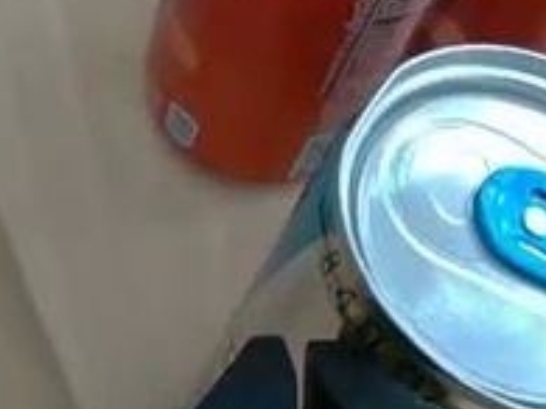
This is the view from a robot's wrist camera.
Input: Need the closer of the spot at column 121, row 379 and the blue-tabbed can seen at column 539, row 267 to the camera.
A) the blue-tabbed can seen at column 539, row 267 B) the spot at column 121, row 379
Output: A) the blue-tabbed can seen at column 539, row 267
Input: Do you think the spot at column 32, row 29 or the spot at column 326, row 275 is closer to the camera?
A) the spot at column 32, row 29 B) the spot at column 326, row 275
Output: B) the spot at column 326, row 275
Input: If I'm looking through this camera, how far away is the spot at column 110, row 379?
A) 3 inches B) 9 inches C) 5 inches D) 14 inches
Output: B) 9 inches
